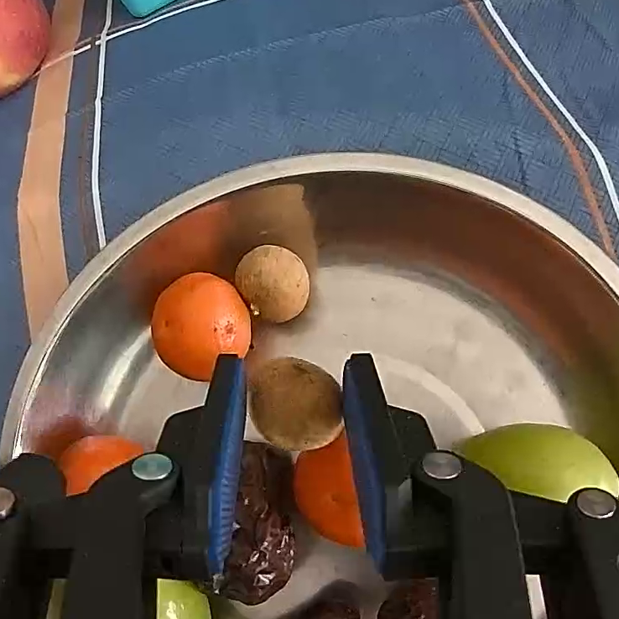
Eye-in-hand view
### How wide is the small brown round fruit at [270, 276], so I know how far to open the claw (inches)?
About 0.9 inches.

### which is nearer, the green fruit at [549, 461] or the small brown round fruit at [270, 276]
It looks like the green fruit is nearer.

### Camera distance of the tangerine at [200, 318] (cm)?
Close to 16.2 centimetres.

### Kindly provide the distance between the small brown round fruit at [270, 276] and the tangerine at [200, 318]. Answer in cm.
They're about 2.7 centimetres apart.

